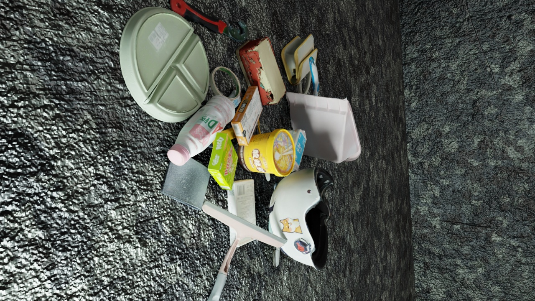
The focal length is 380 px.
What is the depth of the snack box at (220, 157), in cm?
85.3
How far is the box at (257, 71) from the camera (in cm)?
101.9
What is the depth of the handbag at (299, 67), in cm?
125.4
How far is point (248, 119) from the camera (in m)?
0.954
